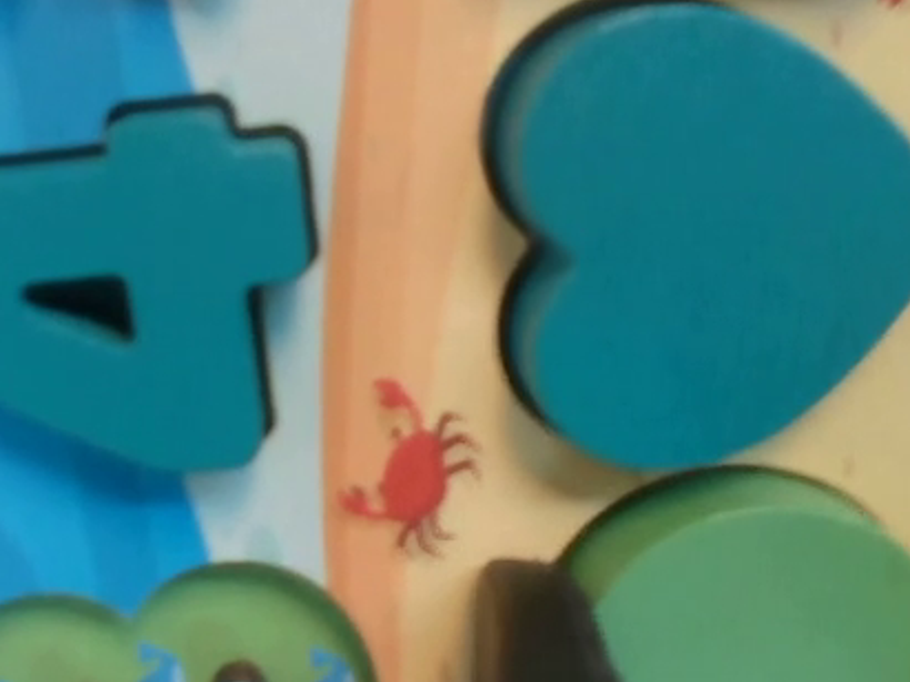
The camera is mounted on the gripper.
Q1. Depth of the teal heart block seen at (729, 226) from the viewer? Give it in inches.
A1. 4.0 inches.

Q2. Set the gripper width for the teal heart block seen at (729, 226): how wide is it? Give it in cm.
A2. 3.6 centimeters.

